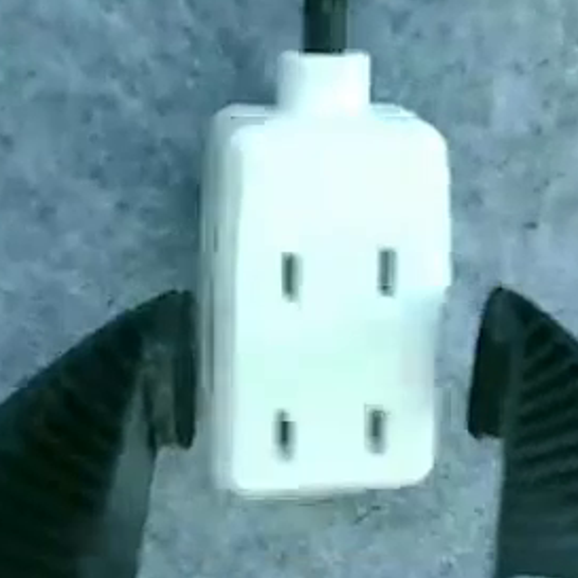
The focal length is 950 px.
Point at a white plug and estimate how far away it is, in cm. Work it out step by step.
Location: (329, 219)
Edges: (324, 56), (324, 494)
Size in pixels = 494 − 56 = 438 px
Actual size ≈ 5.3 cm
Depth = focal length × actual size ÷ size in pixels = 950 × 5.3 ÷ 438 = 11.5 cm
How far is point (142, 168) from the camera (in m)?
0.13
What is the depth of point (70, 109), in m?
0.13
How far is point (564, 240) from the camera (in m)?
0.14
